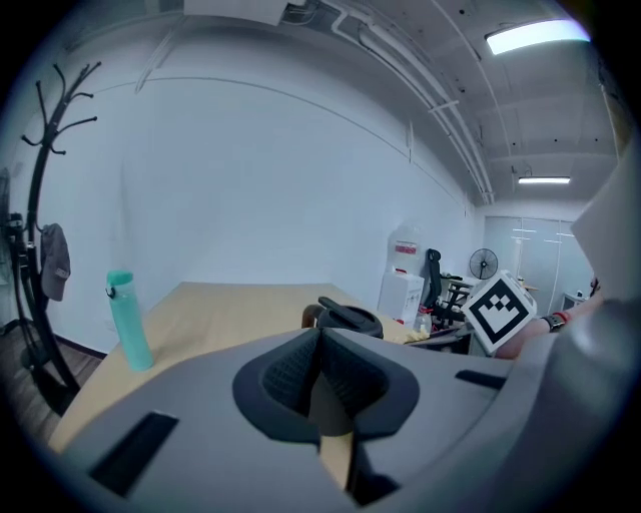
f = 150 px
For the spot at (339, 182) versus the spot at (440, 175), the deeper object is the spot at (440, 175).
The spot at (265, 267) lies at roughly 38.7 in from the camera.
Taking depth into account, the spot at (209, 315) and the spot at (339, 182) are 47.3 in apart.
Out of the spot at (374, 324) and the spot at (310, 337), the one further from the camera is the spot at (374, 324).
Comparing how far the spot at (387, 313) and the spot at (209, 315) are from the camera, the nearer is the spot at (209, 315).
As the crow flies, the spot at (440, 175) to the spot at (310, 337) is 118.4 in.
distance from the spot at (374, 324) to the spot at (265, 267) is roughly 35.6 in
